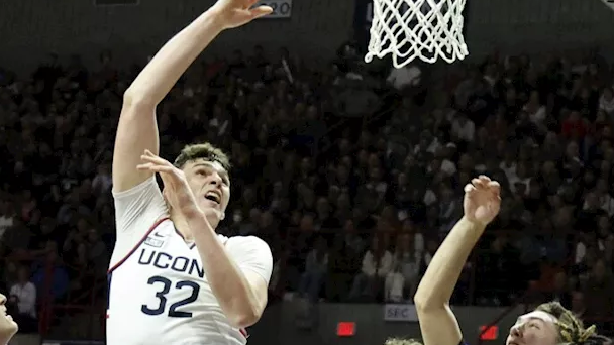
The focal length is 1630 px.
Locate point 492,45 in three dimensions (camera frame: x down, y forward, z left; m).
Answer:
(-1.89, 24.43, -2.77)

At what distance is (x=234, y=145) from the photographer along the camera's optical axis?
2295 centimetres

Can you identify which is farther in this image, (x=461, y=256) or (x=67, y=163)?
(x=67, y=163)

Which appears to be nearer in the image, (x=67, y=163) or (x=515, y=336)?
(x=515, y=336)

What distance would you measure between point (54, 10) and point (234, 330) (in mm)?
22293

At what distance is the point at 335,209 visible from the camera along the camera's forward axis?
70.4 ft

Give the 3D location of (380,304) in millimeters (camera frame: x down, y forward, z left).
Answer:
(1637, 20142, -910)

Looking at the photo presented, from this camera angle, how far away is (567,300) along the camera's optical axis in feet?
61.6

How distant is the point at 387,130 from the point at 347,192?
1.49 m

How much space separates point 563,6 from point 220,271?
19.2 meters

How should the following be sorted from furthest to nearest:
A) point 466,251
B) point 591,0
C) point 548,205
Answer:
1. point 591,0
2. point 548,205
3. point 466,251

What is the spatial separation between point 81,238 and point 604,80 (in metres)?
7.33

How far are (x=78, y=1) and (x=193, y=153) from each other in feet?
71.6

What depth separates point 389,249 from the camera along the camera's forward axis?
20388 mm

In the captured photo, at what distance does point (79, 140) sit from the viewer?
24150 millimetres

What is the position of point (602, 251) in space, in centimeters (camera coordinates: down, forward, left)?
(92, 1877, -341)

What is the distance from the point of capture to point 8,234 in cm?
2306

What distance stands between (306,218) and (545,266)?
337 cm

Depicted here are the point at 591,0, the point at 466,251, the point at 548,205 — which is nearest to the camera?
the point at 466,251

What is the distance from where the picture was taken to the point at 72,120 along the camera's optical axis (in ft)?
81.1

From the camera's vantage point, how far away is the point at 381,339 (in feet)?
65.5

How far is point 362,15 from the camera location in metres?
25.0
